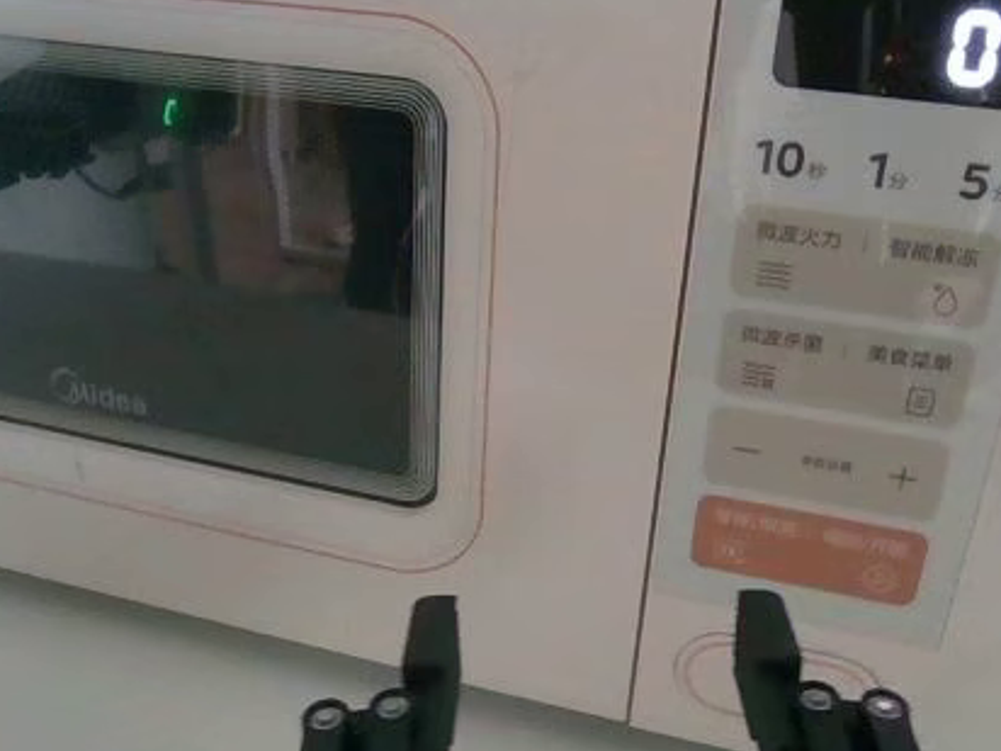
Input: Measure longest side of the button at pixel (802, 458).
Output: Roughly 2.3in.
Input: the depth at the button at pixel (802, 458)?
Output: Roughly 9.5in.
